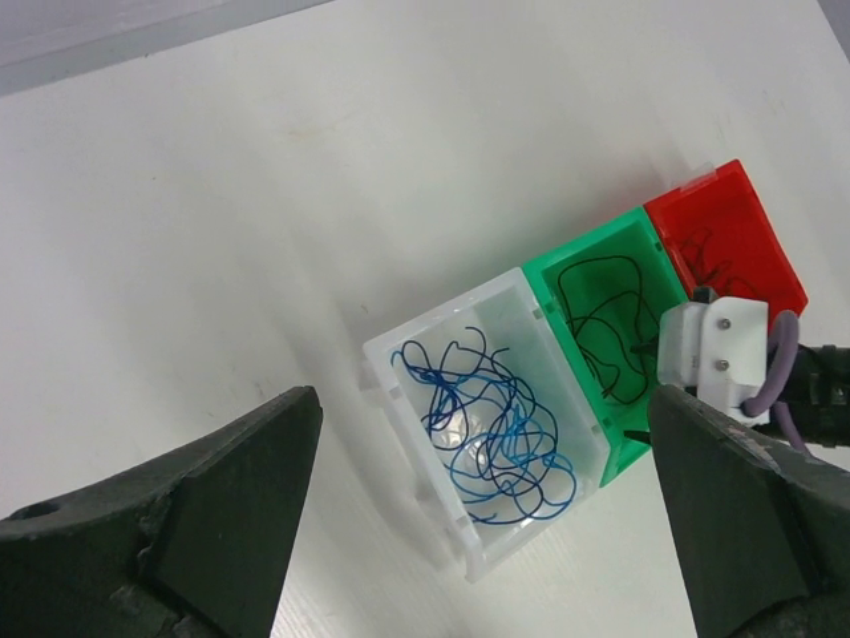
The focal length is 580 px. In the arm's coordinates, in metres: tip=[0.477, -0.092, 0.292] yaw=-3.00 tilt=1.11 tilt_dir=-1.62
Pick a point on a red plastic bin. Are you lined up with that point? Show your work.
Red plastic bin: pixel (709, 215)
Going straight down, the gripper lands at: (343, 420)
Error right in the image ≈ 0.316 m
Error up in the image ≈ 0.184 m
Image right, in the arm's axes = (cos(yaw), sin(yaw)) = (cos(-3.00), sin(-3.00)) = (-0.990, -0.141)
Image up, in the arm's axes = (-sin(yaw), cos(yaw)) = (0.141, -0.990)
Move = error right · image right + error up · image up = 0.316 · (-0.990, -0.141) + 0.184 · (0.141, -0.990) = (-0.287, -0.227) m
Goal = tip + move = (0.477, -0.092) + (-0.287, -0.227) = (0.190, -0.319) m
Distance to move = √((-0.287)² + (-0.227)²) = 0.366 m
Lined up (within 0.02 m)? 0.366 ≥ 0.02, so no
